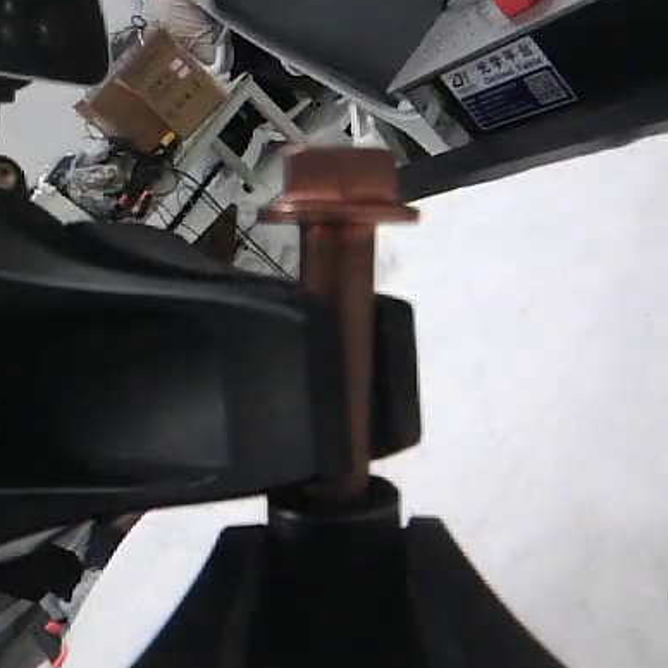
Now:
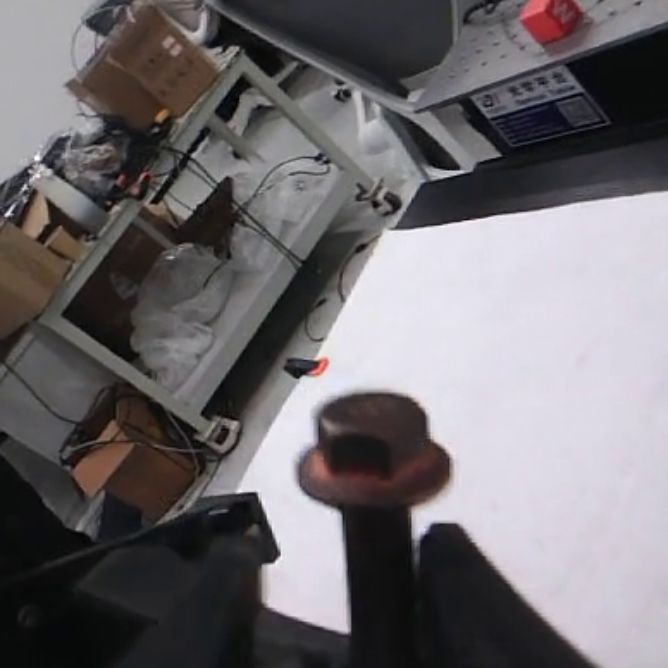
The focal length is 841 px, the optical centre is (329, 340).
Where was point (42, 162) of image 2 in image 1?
[46, 181]
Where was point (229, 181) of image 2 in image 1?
[234, 208]
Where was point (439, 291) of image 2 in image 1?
[396, 260]
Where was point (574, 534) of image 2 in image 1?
[496, 471]
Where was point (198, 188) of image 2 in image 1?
[206, 216]
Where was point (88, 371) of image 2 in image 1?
hidden
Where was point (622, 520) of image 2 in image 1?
[544, 453]
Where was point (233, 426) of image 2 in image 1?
hidden
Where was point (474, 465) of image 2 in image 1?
hidden
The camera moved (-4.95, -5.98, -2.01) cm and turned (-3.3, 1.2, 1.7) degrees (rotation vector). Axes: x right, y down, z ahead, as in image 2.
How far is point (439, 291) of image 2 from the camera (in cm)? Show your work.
Same point in image 1: (396, 260)
Lens distortion: small
Without the rotation = (396, 260) rotated by (3.3, -1.2, -1.7) degrees = (376, 209)
Parallax in y = 209 - 291 = -82 px
Pixels from centre = 209 - 340 = -131 px
Depth = (focal length * move down - pixels from centre * move ahead) / parallax = (841 * (-5.98) - (-131) * (-2.01)) / (-82) = (-5029.18 - 263.31) / (-82) = -5292.49 / (-82) = 64.5 cm
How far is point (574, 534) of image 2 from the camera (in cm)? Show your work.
Same point in image 1: (496, 471)
Lens distortion: small
Without the rotation = (496, 471) rotated by (3.3, -1.2, -1.7) degrees = (480, 417)
Parallax in y = 417 - 534 = -117 px
Pixels from centre = 417 - 340 = 77 px
Depth = (focal length * move down - pixels from centre * move ahead) / parallax = (841 * (-5.98) - 77 * (-2.01)) / (-117) = (-5029.18 - (-154.77)) / (-117) = -4874.41 / (-117) = 41.7 cm
